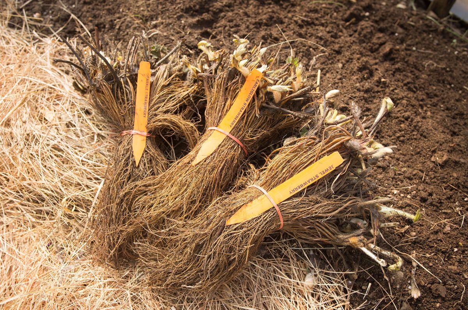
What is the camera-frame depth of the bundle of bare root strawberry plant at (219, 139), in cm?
58.8
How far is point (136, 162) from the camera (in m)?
0.63
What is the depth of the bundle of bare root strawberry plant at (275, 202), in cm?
55.9
